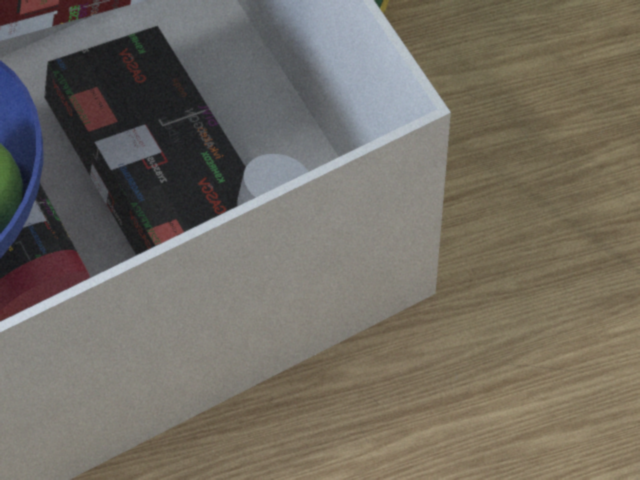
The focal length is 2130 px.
What's the distance from my viewpoint to point <145, 219>, in m? A rough figure will do. 1.3
Tell me how far it is between the box at <145, 136> and point <378, 214>. (in m) A rough figure will do. 0.2
For this image, determine the depth of the box at <145, 136>. (in m) A rough figure will do. 1.3
How much farther away does point <40, 111> sit than point <378, 214>, in m? A rough figure will do. 0.2
From the camera's viewpoint, is point <5, 6> closer in than point <60, 150>? Yes or no? yes
how far away is point <96, 163> from the camera in this shot
(in m) A rough figure will do. 1.4
